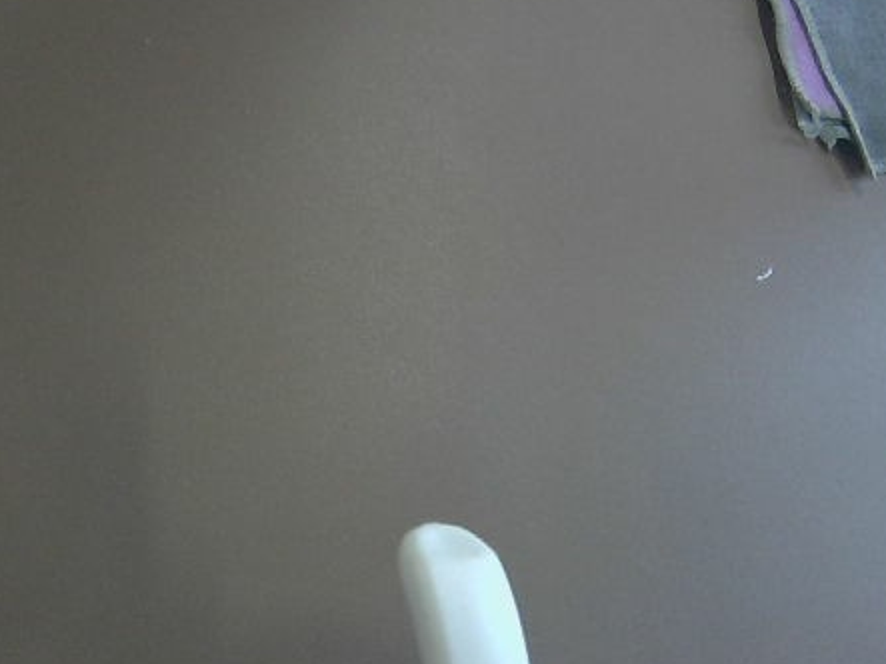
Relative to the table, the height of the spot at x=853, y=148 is 0.000 m.
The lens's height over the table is 0.250 m.
